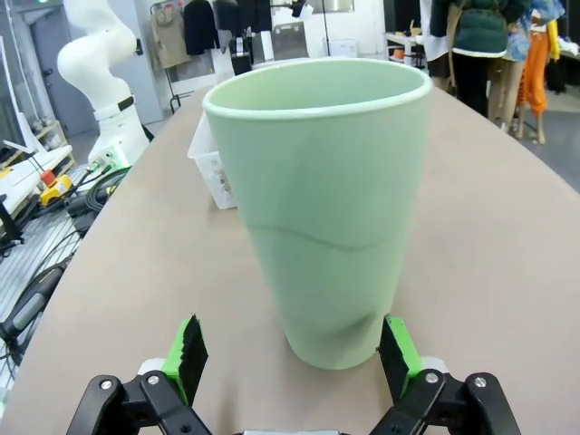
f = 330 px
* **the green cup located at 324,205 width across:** 72 millimetres.
